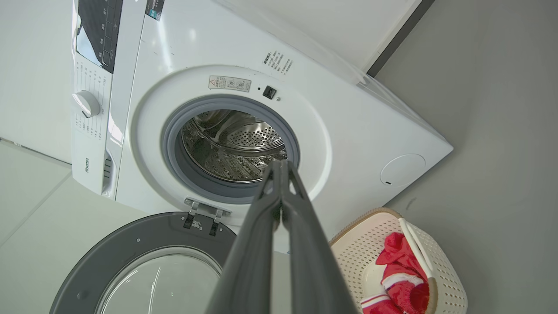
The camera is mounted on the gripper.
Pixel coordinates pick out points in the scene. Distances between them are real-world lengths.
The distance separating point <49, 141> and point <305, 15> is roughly 147.7 cm.
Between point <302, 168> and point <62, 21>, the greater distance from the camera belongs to point <62, 21>.
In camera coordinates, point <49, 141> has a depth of 114.2 cm.
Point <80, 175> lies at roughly 57.3 cm from the camera.
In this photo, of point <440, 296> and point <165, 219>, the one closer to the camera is point <440, 296>.
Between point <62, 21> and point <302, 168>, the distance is 110.3 cm.
